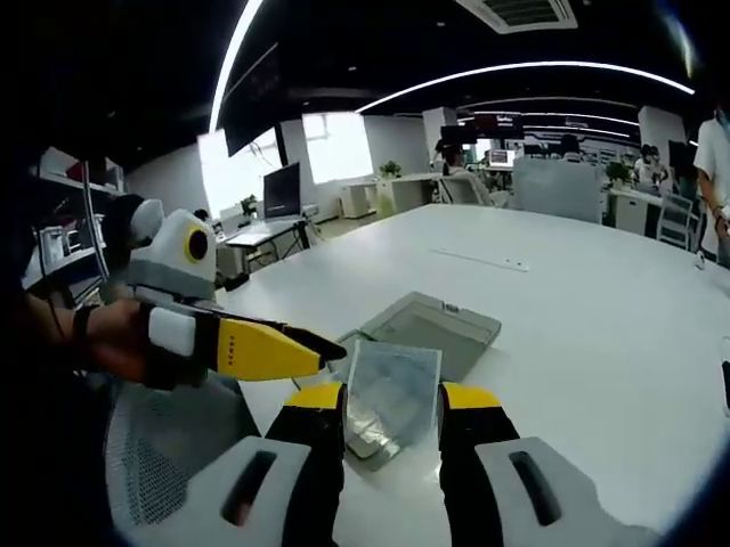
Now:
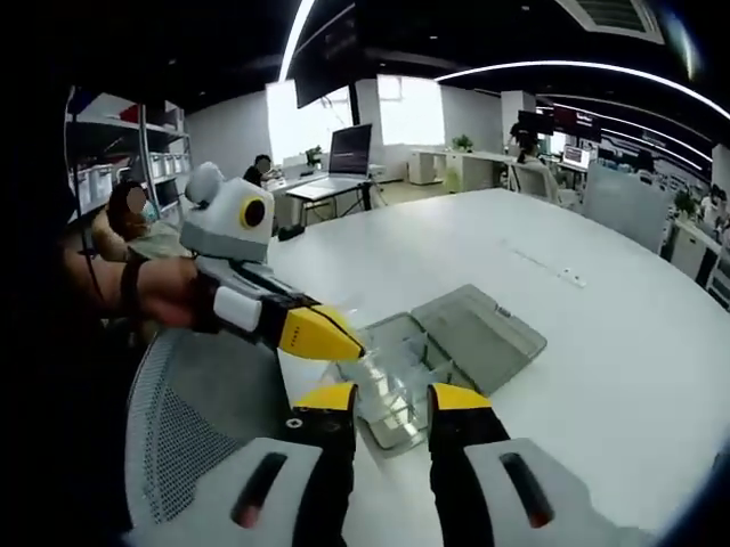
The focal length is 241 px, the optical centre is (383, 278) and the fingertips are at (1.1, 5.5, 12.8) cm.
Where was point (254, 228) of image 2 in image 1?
[199, 262]
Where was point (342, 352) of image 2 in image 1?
[298, 365]
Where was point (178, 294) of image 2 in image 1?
[125, 337]
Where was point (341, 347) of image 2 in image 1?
[295, 357]
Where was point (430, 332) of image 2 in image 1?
[382, 341]
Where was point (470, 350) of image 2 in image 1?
[425, 350]
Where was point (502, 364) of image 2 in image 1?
[462, 355]
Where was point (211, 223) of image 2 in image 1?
[155, 255]
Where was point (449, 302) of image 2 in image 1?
[396, 311]
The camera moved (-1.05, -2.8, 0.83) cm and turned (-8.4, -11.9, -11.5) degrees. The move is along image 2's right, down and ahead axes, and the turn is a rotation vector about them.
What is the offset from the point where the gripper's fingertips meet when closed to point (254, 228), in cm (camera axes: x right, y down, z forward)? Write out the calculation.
In image 1: (199, 262)
Lens distortion: too large to triangulate
Depth by eye ≈ 17.2 cm
Right of the camera ≈ -10.4 cm
Down from the camera ≈ -4.0 cm
From the fingertips = (right, down, depth) - fingertips = (-10.4, -4.0, 17.2) - (1.1, 5.5, 12.8) = (-11.5, -9.5, 4.4) cm
If I closed now, would that point be between the fingertips? no
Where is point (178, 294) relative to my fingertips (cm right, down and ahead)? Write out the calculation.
In image 1: (125, 337)
Lens distortion: too large to triangulate
Depth by eye ≈ 13.9 cm
Right of the camera ≈ -16.3 cm
Down from the camera ≈ 1.3 cm
From the fingertips = (right, down, depth) - fingertips = (-16.3, 1.3, 13.9) - (1.1, 5.5, 12.8) = (-17.4, -4.2, 1.1) cm
If I closed now, would that point be between the fingertips? no
